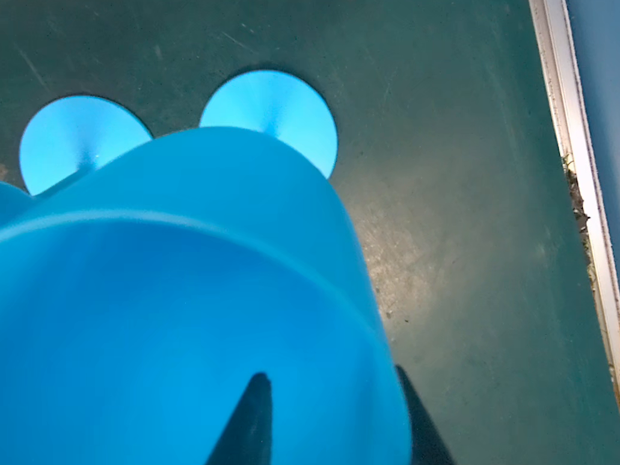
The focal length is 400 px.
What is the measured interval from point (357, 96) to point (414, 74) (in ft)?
0.105

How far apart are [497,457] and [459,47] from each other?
28.2 centimetres

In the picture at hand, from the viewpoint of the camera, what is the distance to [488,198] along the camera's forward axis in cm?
23.6

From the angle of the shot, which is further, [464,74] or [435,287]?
[435,287]

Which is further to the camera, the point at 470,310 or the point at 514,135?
the point at 470,310

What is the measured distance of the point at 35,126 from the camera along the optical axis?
21.1cm

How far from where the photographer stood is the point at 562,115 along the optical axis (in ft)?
0.845

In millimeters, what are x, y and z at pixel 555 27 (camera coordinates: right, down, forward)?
(155, -120, 235)

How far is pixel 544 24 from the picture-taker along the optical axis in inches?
9.20

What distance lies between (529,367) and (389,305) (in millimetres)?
111

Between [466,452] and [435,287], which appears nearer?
[435,287]

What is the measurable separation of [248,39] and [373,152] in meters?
0.087

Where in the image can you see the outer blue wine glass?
(113, 328)

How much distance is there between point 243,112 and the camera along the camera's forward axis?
0.208 meters

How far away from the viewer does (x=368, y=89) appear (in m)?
0.207

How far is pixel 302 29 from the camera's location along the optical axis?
7.61 inches

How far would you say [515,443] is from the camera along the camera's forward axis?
32.2 centimetres

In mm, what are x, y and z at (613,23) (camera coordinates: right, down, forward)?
(168, -107, 204)
